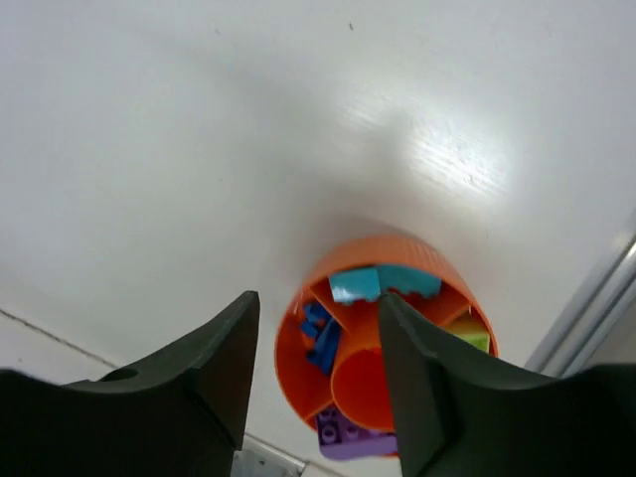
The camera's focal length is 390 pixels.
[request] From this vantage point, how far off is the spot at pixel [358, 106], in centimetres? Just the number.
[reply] 31
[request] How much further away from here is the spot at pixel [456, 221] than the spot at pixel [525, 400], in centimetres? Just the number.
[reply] 27
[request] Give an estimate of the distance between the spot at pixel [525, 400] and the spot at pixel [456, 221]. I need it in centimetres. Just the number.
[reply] 29
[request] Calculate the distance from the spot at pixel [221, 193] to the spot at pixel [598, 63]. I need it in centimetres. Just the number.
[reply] 30
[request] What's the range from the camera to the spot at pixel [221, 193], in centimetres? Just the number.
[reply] 34
